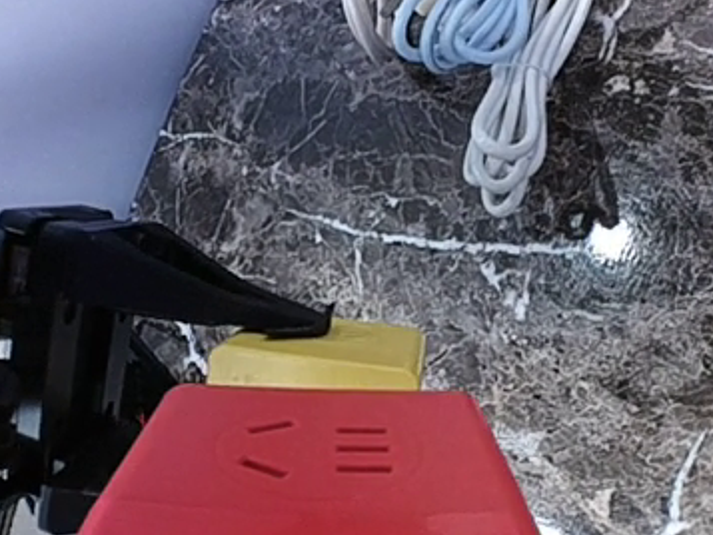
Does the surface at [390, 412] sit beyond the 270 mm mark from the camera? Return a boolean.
false
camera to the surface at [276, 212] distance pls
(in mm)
540 mm
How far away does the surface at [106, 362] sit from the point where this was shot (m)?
0.232 m
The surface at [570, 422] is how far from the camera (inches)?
13.3 in
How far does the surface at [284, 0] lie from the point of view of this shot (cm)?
60.4 cm
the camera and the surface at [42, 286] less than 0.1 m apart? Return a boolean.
false
